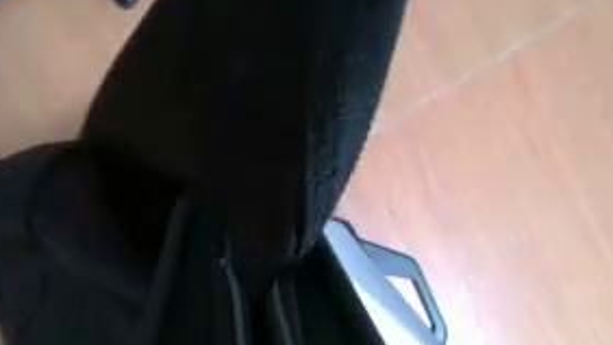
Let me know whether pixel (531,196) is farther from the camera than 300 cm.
no
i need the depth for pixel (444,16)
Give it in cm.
134.4 cm
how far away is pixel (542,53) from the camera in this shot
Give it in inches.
55.5 in
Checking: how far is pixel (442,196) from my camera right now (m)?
1.354 m
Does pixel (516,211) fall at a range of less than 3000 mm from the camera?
yes
